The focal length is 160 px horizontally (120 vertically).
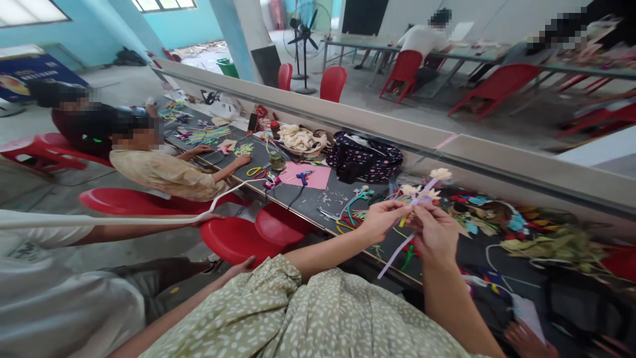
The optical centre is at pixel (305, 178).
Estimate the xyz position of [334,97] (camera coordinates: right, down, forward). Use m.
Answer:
(0.348, -1.284, 1.873)

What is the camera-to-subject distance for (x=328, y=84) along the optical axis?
73.03 inches

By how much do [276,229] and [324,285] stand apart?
82.8cm

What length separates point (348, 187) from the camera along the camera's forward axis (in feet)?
2.956

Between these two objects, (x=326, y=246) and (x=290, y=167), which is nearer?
(x=326, y=246)

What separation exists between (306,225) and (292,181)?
0.457 metres

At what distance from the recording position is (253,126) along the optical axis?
1217 millimetres

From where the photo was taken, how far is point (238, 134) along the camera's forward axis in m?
1.256

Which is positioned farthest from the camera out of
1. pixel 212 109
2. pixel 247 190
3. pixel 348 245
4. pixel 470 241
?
pixel 247 190

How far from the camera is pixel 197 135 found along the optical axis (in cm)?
120.2

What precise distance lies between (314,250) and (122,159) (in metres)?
0.971

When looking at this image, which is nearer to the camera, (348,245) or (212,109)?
(348,245)

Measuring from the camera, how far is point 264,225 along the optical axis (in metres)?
1.036

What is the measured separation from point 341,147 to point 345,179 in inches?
9.41

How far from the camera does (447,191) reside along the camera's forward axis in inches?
34.90

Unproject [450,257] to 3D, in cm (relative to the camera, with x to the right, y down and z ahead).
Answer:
(24.6, 17.6, 26.6)

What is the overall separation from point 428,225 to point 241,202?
1.578 meters

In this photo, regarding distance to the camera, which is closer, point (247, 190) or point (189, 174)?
point (189, 174)

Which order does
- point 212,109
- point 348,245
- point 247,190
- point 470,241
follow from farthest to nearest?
point 247,190
point 212,109
point 470,241
point 348,245

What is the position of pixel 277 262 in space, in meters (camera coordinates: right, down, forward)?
(-0.054, 0.216, 0.305)

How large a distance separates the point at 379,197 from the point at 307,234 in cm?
59.8

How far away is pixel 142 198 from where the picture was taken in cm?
97.7

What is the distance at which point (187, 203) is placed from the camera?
3.962ft
